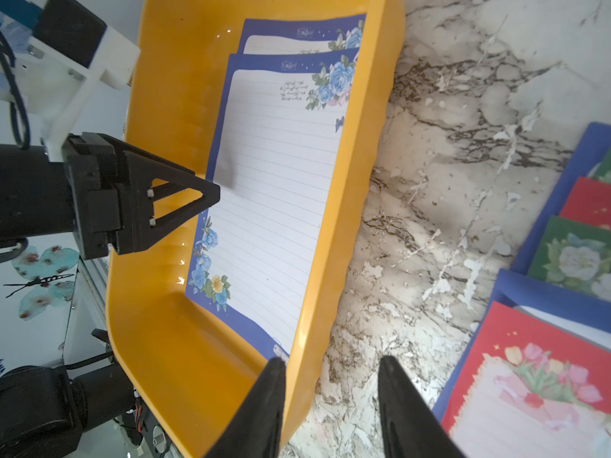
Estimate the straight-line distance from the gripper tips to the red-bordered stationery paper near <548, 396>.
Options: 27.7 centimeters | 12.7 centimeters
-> 12.7 centimeters
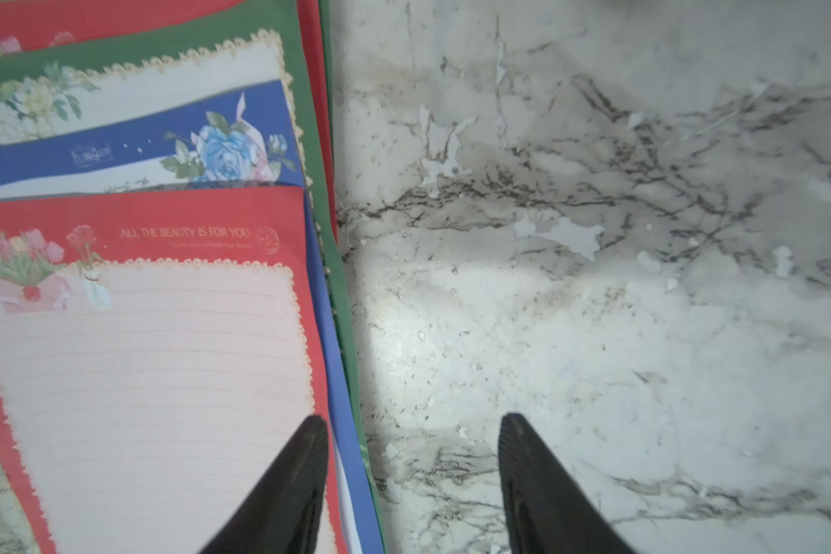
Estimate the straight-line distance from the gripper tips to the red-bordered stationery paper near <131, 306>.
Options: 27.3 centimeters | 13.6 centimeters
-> 13.6 centimeters
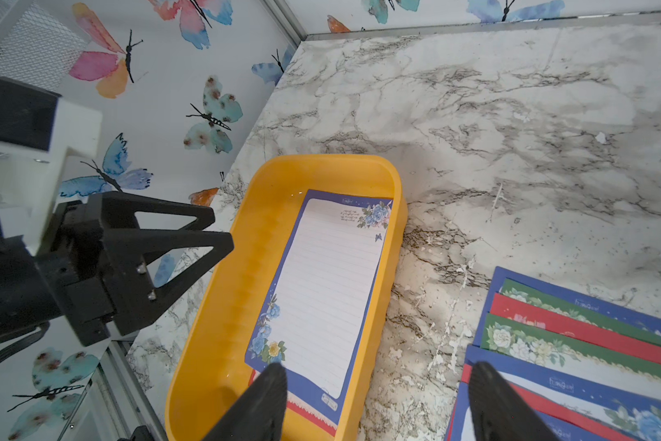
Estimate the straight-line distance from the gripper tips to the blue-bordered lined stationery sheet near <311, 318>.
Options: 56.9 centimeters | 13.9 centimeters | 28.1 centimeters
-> 28.1 centimeters
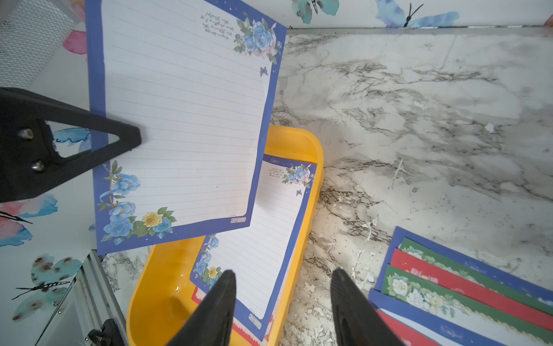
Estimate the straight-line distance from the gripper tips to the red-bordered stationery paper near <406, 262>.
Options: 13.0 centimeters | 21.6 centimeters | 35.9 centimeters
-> 21.6 centimeters
